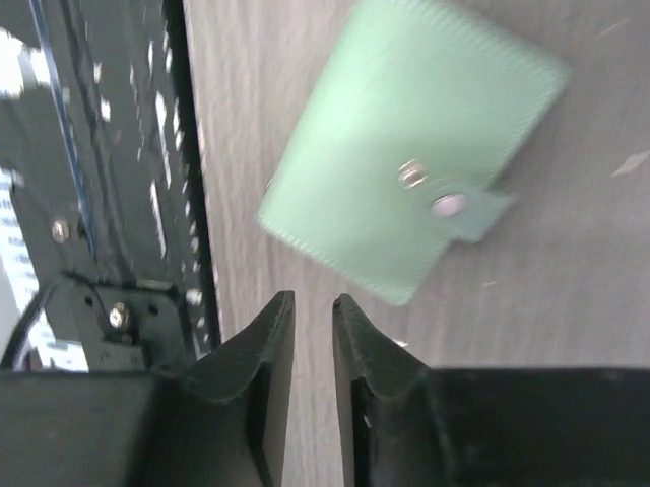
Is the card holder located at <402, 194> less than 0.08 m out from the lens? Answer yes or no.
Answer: No
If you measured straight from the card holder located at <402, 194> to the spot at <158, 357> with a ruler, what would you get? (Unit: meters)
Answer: 0.172 m
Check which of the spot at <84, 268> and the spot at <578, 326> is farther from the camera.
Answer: The spot at <84, 268>
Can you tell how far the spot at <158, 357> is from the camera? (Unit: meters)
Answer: 0.250 m
